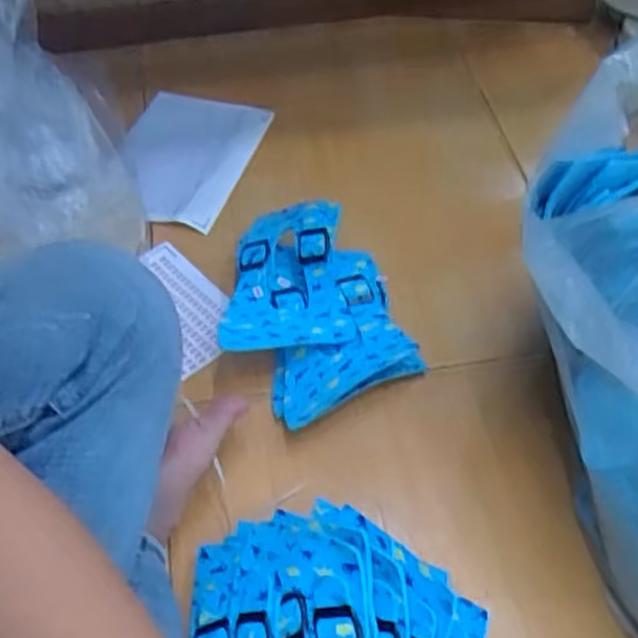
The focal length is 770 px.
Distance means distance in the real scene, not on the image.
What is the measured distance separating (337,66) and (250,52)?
0.112 metres

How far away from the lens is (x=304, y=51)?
3.214ft

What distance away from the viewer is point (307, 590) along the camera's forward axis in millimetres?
464

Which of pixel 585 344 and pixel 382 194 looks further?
pixel 382 194

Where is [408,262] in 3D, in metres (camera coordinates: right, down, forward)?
(0.099, -0.063, 0.867)

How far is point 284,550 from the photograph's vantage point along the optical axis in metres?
0.494

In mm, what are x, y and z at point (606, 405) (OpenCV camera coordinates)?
(195, 59, 527)

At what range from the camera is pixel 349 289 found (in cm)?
69.2

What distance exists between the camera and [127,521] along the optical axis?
46.4cm

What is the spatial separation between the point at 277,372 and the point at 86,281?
10.18 inches

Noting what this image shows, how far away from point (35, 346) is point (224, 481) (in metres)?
0.221

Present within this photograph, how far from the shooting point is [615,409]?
0.522 metres

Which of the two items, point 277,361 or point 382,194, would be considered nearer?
point 277,361

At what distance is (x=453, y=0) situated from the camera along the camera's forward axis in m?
0.797

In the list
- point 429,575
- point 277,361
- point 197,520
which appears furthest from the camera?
point 277,361

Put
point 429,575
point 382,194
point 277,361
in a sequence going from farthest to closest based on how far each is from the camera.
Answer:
point 382,194 > point 277,361 > point 429,575

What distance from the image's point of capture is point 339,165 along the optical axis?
0.870 m

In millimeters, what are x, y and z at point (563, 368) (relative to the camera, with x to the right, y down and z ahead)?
(177, 36, 563)

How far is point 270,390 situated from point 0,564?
1.257ft

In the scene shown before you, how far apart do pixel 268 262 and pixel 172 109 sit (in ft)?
1.052

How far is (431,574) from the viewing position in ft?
1.649

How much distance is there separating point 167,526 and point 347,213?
0.444 m

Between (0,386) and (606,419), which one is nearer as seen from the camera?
(0,386)
